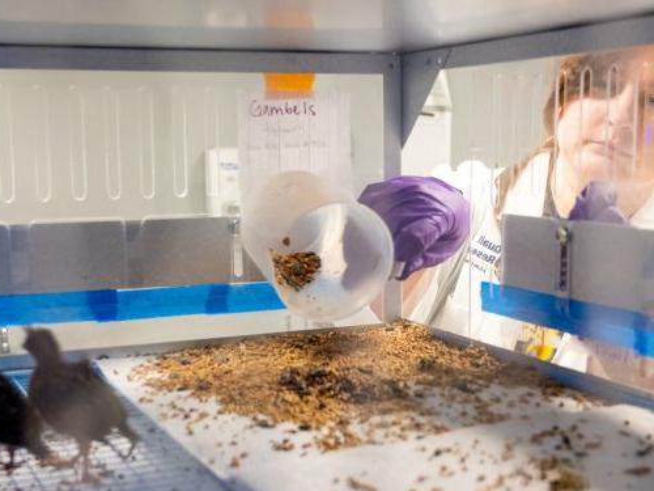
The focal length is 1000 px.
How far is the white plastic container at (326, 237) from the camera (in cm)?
151.1
